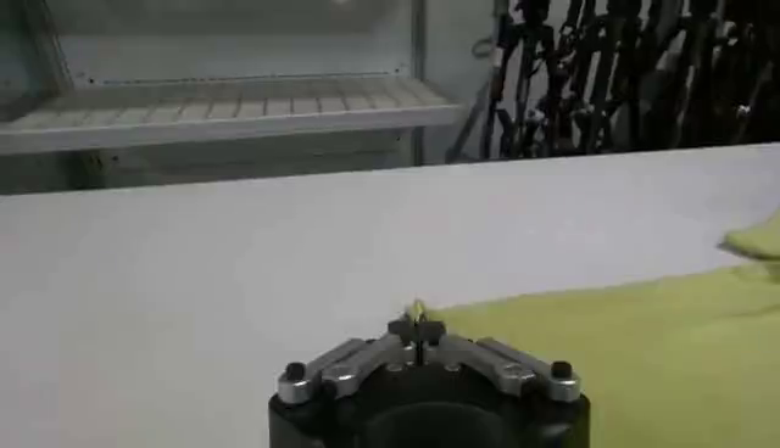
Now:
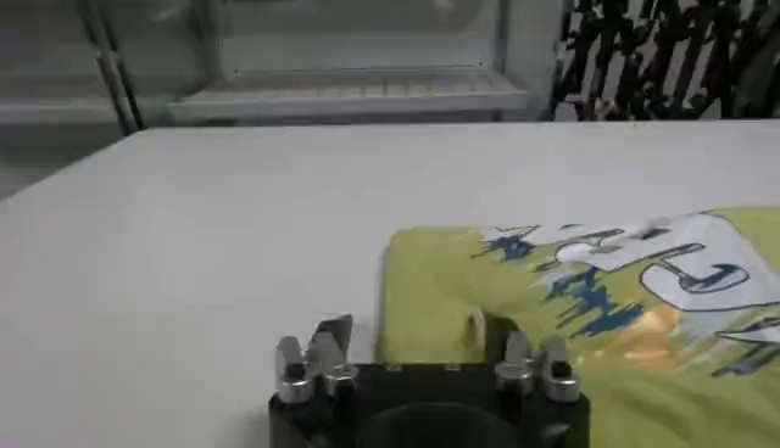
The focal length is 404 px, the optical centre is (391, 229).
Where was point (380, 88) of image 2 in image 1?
[286, 104]
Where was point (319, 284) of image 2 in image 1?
out of view
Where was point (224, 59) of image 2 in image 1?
[71, 65]
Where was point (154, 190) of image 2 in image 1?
out of view
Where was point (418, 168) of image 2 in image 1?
[375, 265]
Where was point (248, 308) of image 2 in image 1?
out of view
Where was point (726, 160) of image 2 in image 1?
[751, 214]
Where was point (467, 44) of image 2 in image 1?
[381, 49]
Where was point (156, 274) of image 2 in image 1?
out of view
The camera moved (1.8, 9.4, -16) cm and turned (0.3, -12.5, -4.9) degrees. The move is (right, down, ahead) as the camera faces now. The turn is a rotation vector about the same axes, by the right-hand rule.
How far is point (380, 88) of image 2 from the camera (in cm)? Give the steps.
Same point in image 1: (286, 104)
Lens distortion: small
With the camera's turn undone = (286, 104) rotated by (-0.3, 12.5, 4.9) degrees = (387, 105)
Shift in y = 105 - 88 = 17 px
Pixels from centre = 105 - 229 = -124 px
Depth = (focal length * move down - pixels from centre * move ahead) / shift = (404 * 9.4 - (-124) * (-16)) / 17 = (3797.6 - 1984) / 17 = 1813.6 / 17 = 106.7 cm
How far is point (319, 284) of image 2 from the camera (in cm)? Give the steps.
Same point in image 1: out of view, so can't triangulate
Depth ~ 26.4 cm
